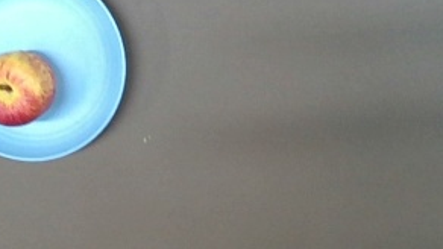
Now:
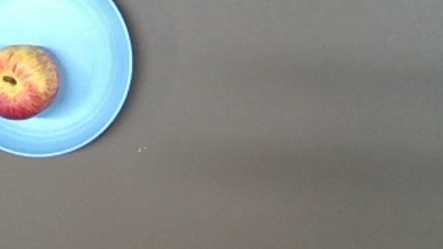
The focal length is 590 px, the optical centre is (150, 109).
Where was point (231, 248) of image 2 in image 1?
[249, 226]
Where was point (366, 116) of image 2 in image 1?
[367, 76]
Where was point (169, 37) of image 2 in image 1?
[158, 23]
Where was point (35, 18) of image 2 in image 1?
[23, 23]
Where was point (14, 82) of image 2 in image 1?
[10, 89]
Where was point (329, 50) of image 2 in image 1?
[321, 15]
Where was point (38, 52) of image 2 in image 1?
[30, 56]
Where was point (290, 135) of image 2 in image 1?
[293, 106]
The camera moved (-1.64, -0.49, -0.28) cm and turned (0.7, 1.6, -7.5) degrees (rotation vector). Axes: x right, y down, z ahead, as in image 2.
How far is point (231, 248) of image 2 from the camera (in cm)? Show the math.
In image 1: (249, 226)
Lens distortion: small
With the camera's turn undone = (249, 226) rotated by (-0.7, -1.6, 7.5) degrees = (216, 244)
Disparity in x = 216 − 231 = -15 px
Pixels from centre = 216 − 150 = 66 px
Depth = (focal length × move right − pixels from centre × move ahead) ÷ disparity = (590 × (-1.64) − 66 × (-0.28)) ÷ (-15) = (-967.6 − (-18.48)) ÷ (-15) = -949.12 ÷ (-15) = 63.3 cm
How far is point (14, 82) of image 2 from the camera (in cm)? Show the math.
In image 1: (10, 89)
Lens distortion: small
With the camera's turn undone = (10, 89) rotated by (-0.7, -1.6, 7.5) degrees = (-4, 77)
Disparity in x = -4 − 14 = -18 px
Pixels from centre = -4 − 150 = -154 px
Depth = (focal length × move right − pixels from centre × move ahead) ÷ disparity = (590 × (-1.64) − (-154) × (-0.28)) ÷ (-18) = (-967.6 − 43.12) ÷ (-18) = -1010.72 ÷ (-18) = 56.2 cm
